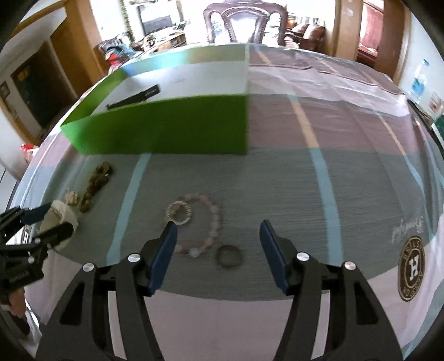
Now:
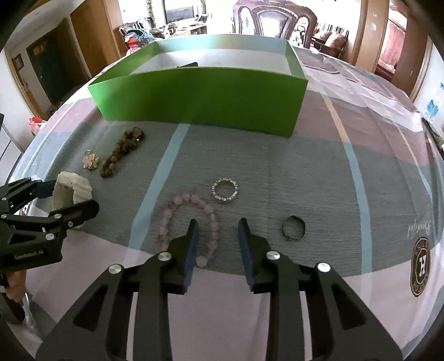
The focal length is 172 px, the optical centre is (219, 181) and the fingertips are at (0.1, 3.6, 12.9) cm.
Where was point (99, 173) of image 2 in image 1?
[78, 209]
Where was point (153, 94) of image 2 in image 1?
[113, 131]
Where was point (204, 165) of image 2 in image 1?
[162, 194]
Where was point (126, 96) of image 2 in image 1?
[93, 134]
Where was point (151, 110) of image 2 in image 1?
[117, 144]
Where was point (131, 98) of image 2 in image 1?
[97, 136]
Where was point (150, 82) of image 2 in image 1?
[109, 120]
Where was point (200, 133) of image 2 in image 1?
[159, 163]
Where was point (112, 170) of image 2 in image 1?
[88, 205]
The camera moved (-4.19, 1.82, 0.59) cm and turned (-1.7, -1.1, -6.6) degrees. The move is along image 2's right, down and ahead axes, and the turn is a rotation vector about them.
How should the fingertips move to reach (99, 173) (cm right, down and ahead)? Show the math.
In image 1: (78, 209)
Lens distortion: too large to triangulate
Depth ≈ 16.7 cm
Right of the camera ≈ -14.3 cm
Down from the camera ≈ -0.8 cm
Offset = (right, down, depth) - fingertips = (-14.3, -0.8, 16.7) - (0.1, 3.6, 12.9) = (-14.4, -4.4, 3.8) cm
Would the fingertips close on that exact spot? no
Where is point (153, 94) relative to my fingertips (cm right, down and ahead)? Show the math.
In image 1: (113, 131)
Lens distortion: too large to triangulate
Depth ≈ 16.5 cm
Right of the camera ≈ -7.5 cm
Down from the camera ≈ -9.8 cm
Offset = (right, down, depth) - fingertips = (-7.5, -9.8, 16.5) - (0.1, 3.6, 12.9) = (-7.6, -13.4, 3.6) cm
Would the fingertips close on that exact spot? no
